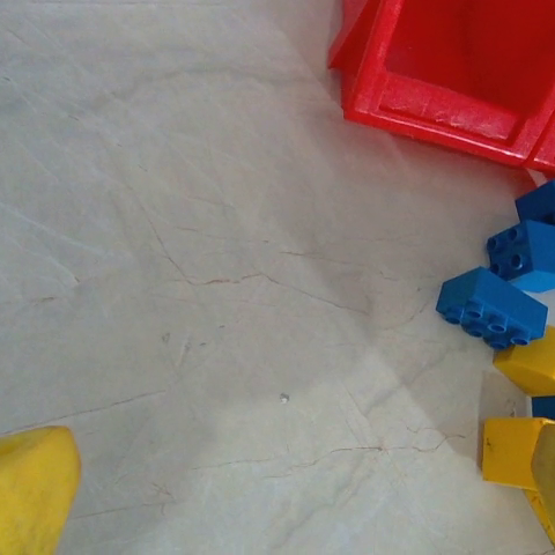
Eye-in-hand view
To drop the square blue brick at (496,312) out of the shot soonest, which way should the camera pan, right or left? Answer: left
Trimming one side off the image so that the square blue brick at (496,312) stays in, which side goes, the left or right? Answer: left
